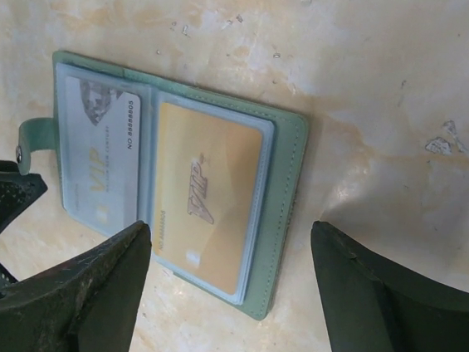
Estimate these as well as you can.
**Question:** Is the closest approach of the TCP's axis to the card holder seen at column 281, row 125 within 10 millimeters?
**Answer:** no

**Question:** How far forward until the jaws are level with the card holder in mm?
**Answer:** 31

